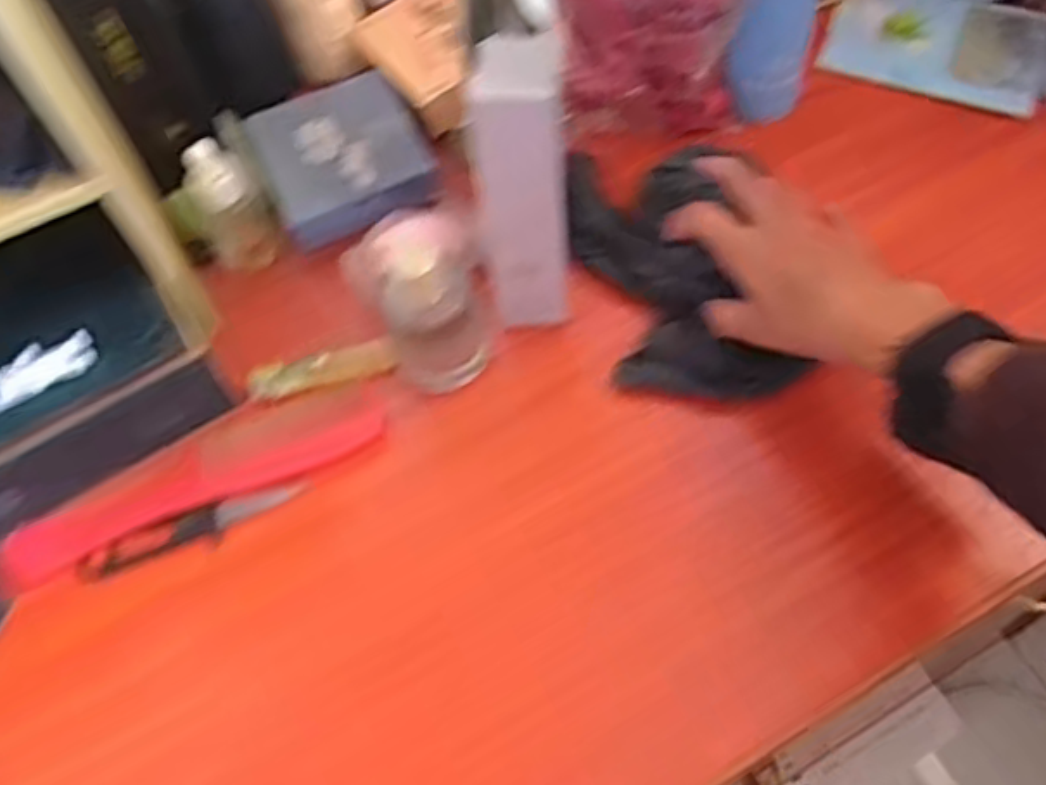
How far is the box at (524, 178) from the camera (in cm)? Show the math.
Edge pixels: (512, 33), (524, 327)
Physical span ≈ 14.4 cm
Span in the image = √((524 − 512)² + (327 − 33)²) = 294 px
Focal length ≈ 990 px
Distance from the camera = focal length × physical span ÷ span in the image = 990 × 14.4 ÷ 294 = 48.5 cm
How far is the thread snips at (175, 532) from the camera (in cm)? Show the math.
Edge pixels: (75, 568), (302, 490)
Physical span ≈ 12.4 cm
Span in the image = √((302 − 75)² + (568 − 490)²) = 240 px
Distance from the camera = focal length × physical span ÷ span in the image = 990 × 12.4 ÷ 240 = 51.1 cm
